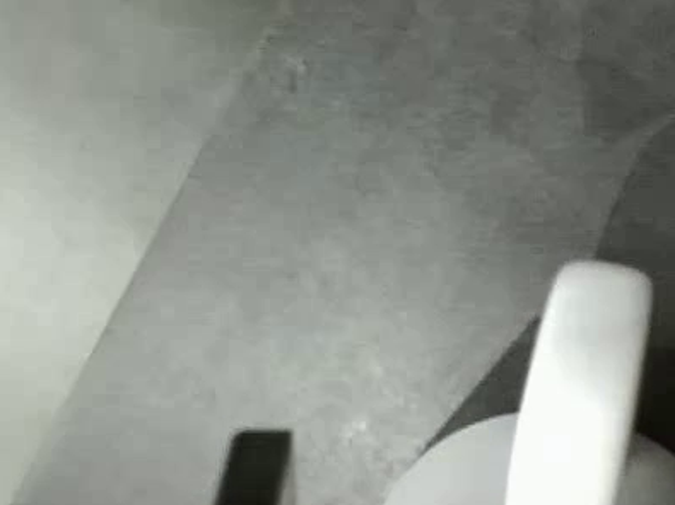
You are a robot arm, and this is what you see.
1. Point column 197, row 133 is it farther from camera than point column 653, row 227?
Yep.
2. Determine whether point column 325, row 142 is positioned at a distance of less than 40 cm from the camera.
Yep.
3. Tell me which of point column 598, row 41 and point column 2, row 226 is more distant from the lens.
Point column 2, row 226.
